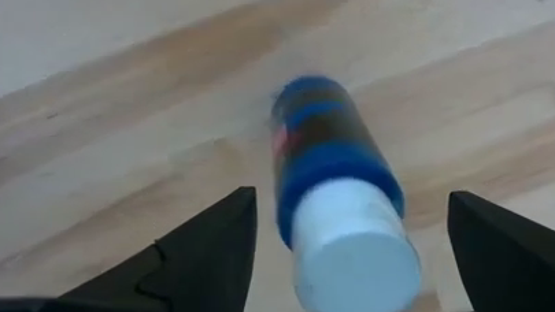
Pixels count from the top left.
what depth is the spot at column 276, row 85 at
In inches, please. 6.9 in
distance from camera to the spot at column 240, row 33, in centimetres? 16.6 cm
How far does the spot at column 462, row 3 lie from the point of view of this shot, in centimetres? 16.3 cm
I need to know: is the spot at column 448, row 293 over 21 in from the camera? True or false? false
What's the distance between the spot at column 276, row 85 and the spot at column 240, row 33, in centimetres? 2.4 cm
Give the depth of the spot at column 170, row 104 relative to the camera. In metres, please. 0.178 m
